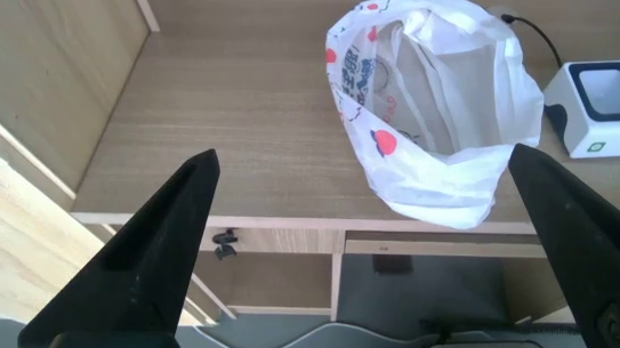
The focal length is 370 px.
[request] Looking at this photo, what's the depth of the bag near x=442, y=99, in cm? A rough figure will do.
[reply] about 50 centimetres
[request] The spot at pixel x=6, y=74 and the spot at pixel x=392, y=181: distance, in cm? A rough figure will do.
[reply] about 38 centimetres
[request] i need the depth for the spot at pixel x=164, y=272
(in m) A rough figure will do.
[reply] about 0.09 metres
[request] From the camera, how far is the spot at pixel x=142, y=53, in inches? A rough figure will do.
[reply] about 23 inches
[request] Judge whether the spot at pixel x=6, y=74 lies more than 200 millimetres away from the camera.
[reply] yep
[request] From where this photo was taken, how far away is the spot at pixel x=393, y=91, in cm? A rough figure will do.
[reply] about 52 centimetres
